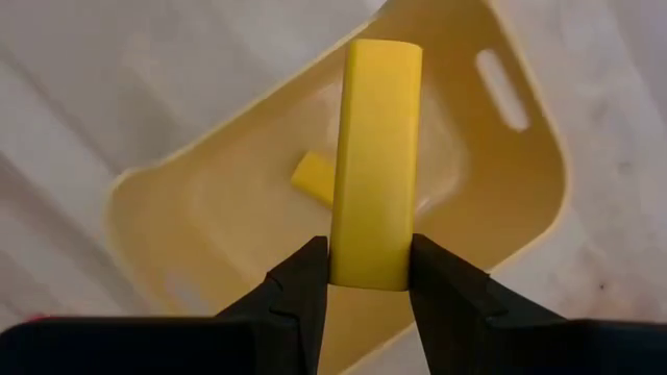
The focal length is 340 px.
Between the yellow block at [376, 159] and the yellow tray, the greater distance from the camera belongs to the yellow tray.
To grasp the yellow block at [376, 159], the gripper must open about 0.02 meters.
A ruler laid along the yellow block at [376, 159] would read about 0.07 meters.
